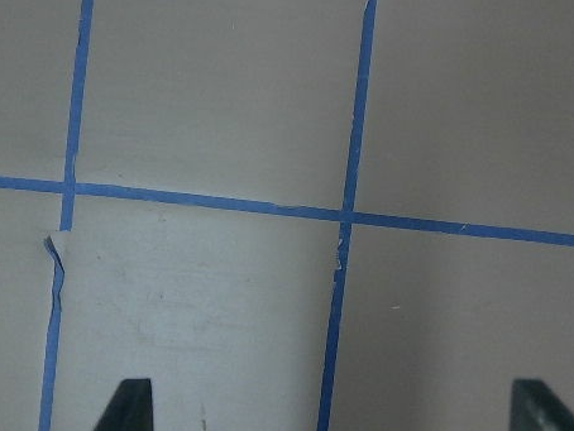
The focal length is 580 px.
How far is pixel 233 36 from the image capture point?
1.612 ft

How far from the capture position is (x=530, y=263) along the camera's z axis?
1.678 feet

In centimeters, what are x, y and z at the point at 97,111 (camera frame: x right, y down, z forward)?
(-16.2, -8.9, 49.6)

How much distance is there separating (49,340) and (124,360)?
0.07 m

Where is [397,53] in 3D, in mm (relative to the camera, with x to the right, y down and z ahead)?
(95, -139, 494)

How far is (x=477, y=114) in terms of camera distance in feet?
1.64

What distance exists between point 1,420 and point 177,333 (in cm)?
17.2

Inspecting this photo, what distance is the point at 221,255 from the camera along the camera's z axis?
508mm

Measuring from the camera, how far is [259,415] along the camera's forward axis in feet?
1.71

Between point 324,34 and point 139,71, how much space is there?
161 millimetres

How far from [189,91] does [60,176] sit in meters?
0.13

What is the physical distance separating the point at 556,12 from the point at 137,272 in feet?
1.39

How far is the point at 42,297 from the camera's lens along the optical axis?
50.9cm

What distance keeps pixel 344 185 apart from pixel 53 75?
0.27 m

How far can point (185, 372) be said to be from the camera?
0.52 metres

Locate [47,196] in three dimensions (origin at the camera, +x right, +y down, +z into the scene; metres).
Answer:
(-0.206, -0.016, 0.502)

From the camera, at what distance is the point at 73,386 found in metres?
0.52

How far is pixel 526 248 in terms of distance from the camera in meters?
0.51
